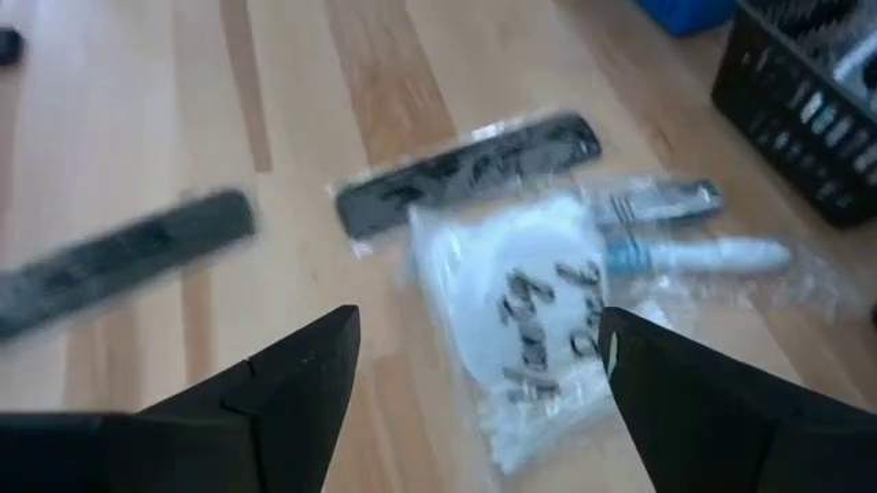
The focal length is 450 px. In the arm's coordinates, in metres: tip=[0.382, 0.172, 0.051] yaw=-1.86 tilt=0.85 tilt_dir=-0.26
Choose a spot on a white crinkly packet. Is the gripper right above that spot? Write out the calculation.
White crinkly packet: pixel (536, 318)
Where the gripper would land: (475, 357)
Offset right in the image ≈ 0.020 m
Offset up in the image ≈ 0.013 m
Image right, in the arm's axes = (cos(yaw), sin(yaw)) = (cos(-1.86), sin(-1.86)) = (-0.285, -0.958)
Image up, in the arm's axes = (-sin(yaw), cos(yaw)) = (0.958, -0.285)
Move = offset right * image right + offset up * image up = 0.020 * (-0.285, -0.958) + 0.013 * (0.958, -0.285) = (0.007, -0.023) m
Target = tip + move = (0.382, 0.172) + (0.007, -0.023) = (0.389, 0.149) m
Length of the move = sqrt(0.007^2 + (-0.023)^2) = 0.024 m
Lined up (within 0.02 m)? 0.024 >= 0.02, so no
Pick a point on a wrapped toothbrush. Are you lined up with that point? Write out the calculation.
Wrapped toothbrush: pixel (692, 254)
Where the gripper would land: (475, 357)
Offset right in the image ≈ 0.089 m
Offset up in the image ≈ 0.047 m
Image right, in the arm's axes = (cos(yaw), sin(yaw)) = (cos(-1.86), sin(-1.86)) = (-0.285, -0.958)
Image up, in the arm's axes = (-sin(yaw), cos(yaw)) = (0.958, -0.285)
Move = offset right * image right + offset up * image up = 0.089 * (-0.285, -0.958) + 0.047 * (0.958, -0.285) = (0.020, -0.099) m
Target = tip + move = (0.382, 0.172) + (0.020, -0.099) = (0.402, 0.073) m
Length of the move = sqrt(0.020^2 + (-0.099)^2) = 0.101 m
Lined up (within 0.02 m)? 0.101 >= 0.02, so no
